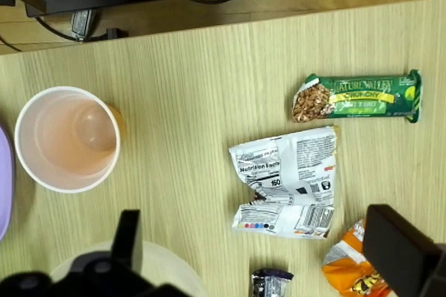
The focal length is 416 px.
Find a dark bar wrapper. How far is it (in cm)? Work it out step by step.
Position in the image: (271, 290)
Opposite edges: (251, 291), (286, 291)
Size in pixels = 286 - 251 = 35 px
Physical size ≈ 4.0 cm
Distance = focal length · physical size / size in pixels = 416 · 4.0 / 35 = 47.5 cm
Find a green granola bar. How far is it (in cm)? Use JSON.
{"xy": [360, 97], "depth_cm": 42.6}
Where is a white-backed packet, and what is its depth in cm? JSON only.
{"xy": [286, 184], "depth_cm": 44.8}
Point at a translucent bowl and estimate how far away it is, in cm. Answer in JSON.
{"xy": [172, 268], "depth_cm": 46.5}
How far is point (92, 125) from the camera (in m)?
0.472
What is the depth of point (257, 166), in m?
0.435
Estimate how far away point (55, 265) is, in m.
0.512
